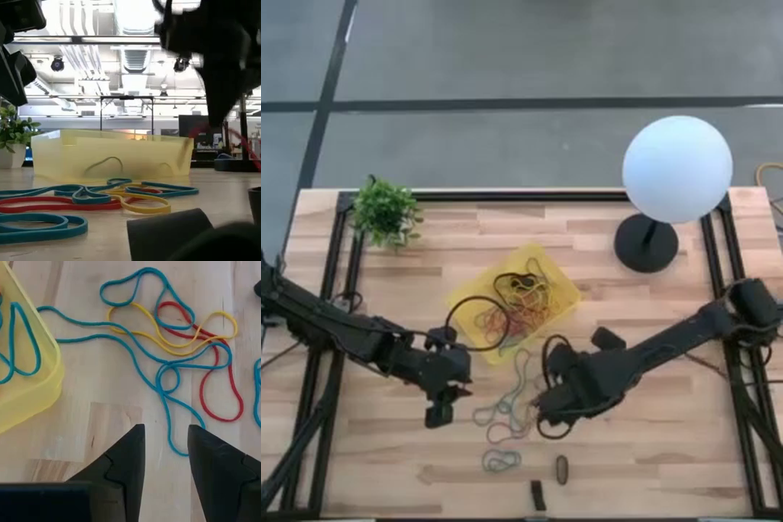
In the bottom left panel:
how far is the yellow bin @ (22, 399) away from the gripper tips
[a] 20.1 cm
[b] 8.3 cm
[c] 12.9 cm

[b] 8.3 cm

